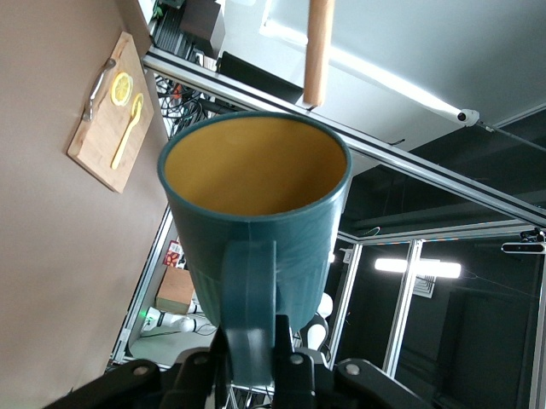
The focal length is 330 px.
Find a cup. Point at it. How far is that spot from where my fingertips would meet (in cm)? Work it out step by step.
Where the fingertips would meet: pixel (254, 332), depth ≈ 16.4 cm
Cup: pixel (254, 182), depth ≈ 18.2 cm
Forward = object depth − fingertip depth = 18.2 − 16.4 = 1.8 cm
Right of the fingertips ≈ -0.1 cm
Down from the fingertips ≈ -7.6 cm
Straight-line distance = √(forward² + right² + down²) = √(1.8² + (-0.1)² + (-7.6)²) = 7.8 cm
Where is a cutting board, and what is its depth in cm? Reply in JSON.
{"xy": [97, 138], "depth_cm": 58.2}
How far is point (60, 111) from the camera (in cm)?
46.4
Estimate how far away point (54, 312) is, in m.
0.710
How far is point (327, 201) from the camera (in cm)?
12.0
